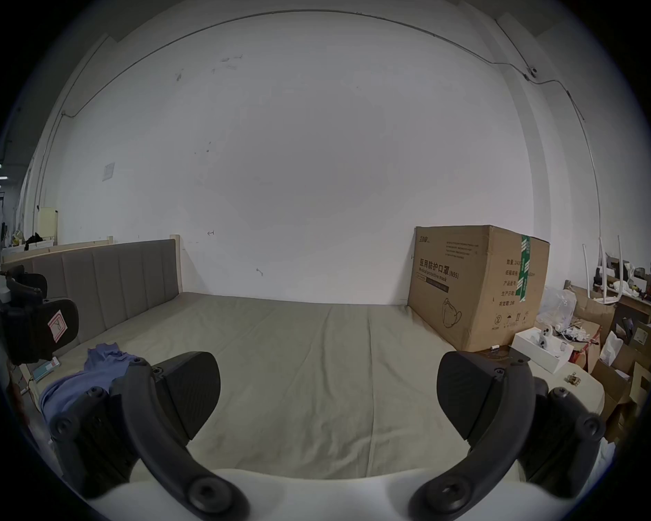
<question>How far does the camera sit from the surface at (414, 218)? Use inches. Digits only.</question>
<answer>43.5</answer>
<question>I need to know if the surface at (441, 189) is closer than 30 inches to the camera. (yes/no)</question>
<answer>no</answer>
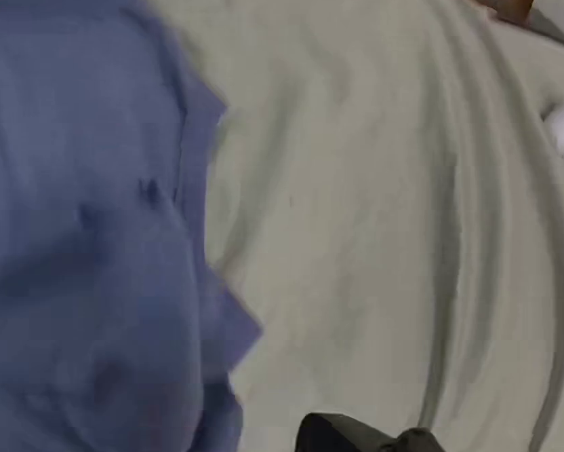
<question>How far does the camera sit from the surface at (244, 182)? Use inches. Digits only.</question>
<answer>8.8</answer>
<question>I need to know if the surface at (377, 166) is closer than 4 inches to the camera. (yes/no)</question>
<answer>no</answer>
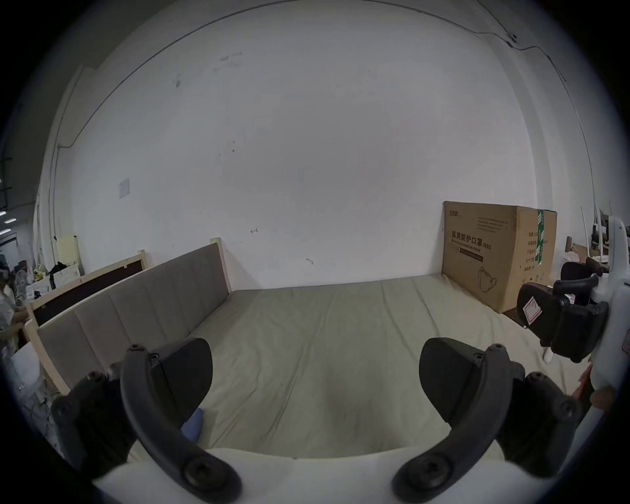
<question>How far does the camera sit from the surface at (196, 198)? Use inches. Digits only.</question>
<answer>42.9</answer>
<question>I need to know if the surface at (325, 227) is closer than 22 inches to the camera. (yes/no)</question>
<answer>no</answer>
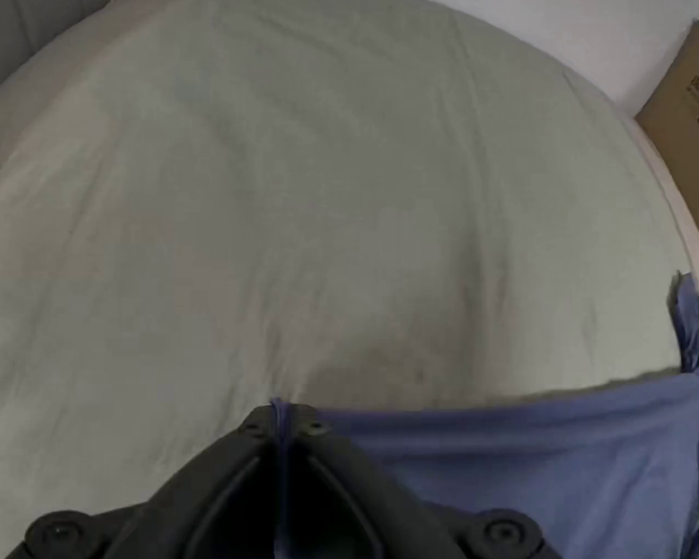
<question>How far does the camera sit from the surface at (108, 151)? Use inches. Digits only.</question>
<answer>6.2</answer>
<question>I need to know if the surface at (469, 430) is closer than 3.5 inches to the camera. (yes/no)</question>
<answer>no</answer>
